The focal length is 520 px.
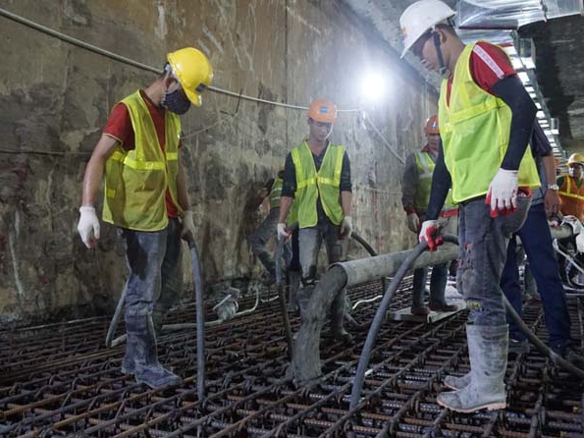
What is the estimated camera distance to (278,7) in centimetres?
671

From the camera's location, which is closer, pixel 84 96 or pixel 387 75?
pixel 84 96

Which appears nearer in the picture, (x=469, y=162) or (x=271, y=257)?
(x=469, y=162)

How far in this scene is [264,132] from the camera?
6.38 meters

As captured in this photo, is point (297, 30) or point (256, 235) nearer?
point (256, 235)

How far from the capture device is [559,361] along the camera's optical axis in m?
2.57

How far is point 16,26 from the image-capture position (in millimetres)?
3532

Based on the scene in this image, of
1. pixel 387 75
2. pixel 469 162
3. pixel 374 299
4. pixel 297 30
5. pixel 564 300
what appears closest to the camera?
pixel 469 162

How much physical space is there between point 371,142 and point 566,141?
1215cm

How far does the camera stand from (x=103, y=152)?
244 cm

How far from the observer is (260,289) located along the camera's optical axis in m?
6.29

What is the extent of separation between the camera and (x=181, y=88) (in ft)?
8.76

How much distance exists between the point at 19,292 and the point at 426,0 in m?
3.16

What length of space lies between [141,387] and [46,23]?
2800 mm

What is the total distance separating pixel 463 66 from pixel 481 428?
141 cm

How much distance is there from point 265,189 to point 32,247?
9.67 ft

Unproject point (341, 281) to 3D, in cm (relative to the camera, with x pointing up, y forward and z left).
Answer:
(-27, 233, -21)

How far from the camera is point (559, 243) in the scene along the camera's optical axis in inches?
263

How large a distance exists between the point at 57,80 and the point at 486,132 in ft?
10.2

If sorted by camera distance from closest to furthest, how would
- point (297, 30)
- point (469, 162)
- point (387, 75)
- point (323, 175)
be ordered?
point (469, 162) < point (323, 175) < point (297, 30) < point (387, 75)

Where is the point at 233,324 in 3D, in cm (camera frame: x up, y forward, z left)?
(-83, 410, 47)

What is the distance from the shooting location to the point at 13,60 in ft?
11.6

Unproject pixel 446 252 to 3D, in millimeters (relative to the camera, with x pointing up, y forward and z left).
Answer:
(-177, 2810, -803)
